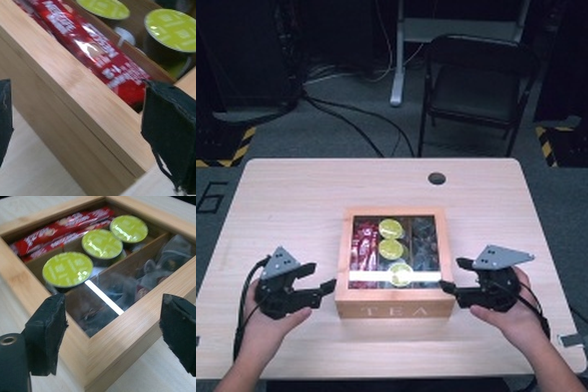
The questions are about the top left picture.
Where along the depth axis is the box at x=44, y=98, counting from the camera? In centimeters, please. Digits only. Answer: 17.0
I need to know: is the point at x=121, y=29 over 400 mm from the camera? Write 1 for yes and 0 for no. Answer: 0
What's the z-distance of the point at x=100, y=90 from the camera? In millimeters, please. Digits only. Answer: 151
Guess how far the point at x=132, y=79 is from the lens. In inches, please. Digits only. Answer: 7.3
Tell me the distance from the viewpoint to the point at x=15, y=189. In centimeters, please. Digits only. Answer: 18.5
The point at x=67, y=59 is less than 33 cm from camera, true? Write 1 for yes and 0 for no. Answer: 1
